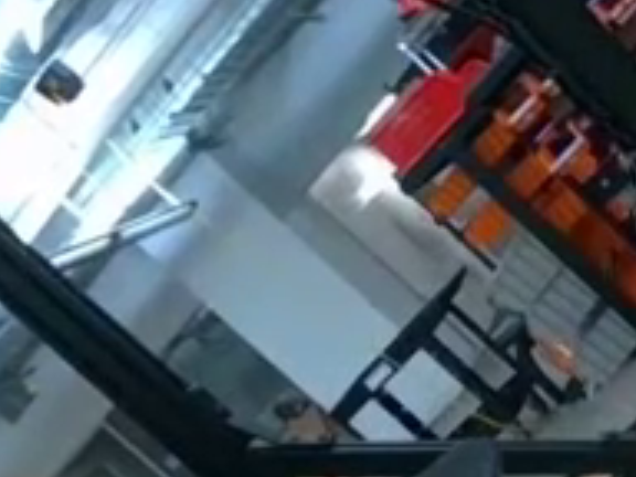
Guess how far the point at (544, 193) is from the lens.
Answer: around 266.3 cm
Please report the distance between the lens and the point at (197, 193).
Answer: around 499.6 cm
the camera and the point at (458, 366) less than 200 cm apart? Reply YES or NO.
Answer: NO
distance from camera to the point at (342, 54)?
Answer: around 487.0 cm
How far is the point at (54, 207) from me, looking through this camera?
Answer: around 489.7 cm
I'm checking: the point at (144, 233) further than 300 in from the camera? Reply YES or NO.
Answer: NO
